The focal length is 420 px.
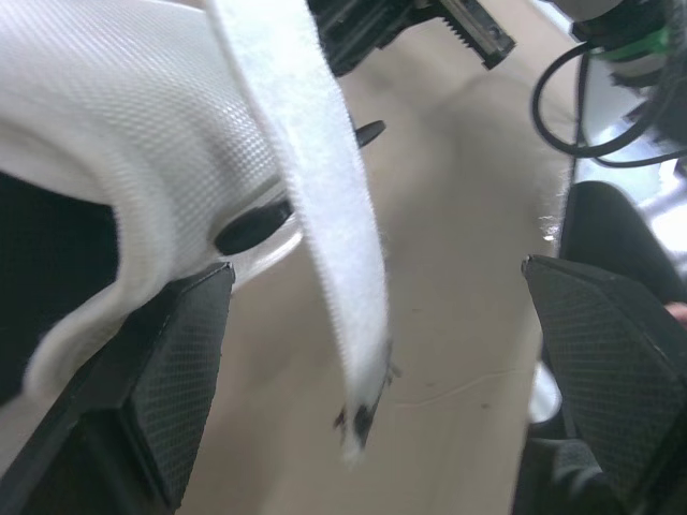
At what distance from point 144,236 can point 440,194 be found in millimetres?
198

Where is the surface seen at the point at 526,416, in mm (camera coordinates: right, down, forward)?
(77, 68, 180)

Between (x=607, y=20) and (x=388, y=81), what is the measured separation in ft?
0.419

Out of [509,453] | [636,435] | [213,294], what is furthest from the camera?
[509,453]

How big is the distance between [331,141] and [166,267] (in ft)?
0.113

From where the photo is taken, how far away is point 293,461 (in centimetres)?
12.6

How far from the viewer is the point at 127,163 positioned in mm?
66

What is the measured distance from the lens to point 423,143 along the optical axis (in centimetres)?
26.1

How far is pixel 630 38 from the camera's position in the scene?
23.6 centimetres

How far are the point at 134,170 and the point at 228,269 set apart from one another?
35 millimetres

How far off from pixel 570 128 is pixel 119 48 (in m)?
0.349

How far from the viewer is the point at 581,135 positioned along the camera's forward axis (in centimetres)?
32.0

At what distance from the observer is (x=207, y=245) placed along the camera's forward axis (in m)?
0.083

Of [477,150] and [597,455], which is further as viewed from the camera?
[477,150]

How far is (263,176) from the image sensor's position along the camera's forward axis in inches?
3.61

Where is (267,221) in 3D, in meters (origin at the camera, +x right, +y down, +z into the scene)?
(-0.017, -0.008, 0.091)

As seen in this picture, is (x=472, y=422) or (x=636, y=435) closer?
(x=636, y=435)

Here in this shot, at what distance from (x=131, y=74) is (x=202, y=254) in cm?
3.7

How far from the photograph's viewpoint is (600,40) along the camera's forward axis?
0.819ft

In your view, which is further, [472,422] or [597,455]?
[472,422]

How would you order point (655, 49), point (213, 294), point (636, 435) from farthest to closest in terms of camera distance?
1. point (655, 49)
2. point (213, 294)
3. point (636, 435)

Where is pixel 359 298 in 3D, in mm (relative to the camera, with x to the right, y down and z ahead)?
(2, 7, 75)

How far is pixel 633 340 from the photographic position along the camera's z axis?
2.54 inches
